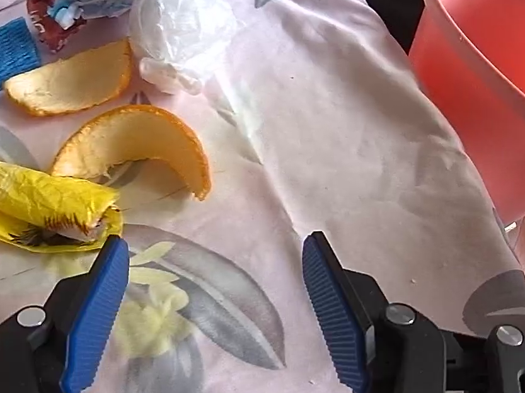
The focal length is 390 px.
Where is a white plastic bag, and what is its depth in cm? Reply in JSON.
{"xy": [184, 24], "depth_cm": 18.2}
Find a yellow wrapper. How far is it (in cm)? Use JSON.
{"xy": [48, 201], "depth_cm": 15.1}
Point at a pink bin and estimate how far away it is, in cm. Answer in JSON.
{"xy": [506, 53], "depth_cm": 32.3}
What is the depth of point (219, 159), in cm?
19.6
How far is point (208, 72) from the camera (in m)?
0.188
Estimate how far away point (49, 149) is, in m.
0.194
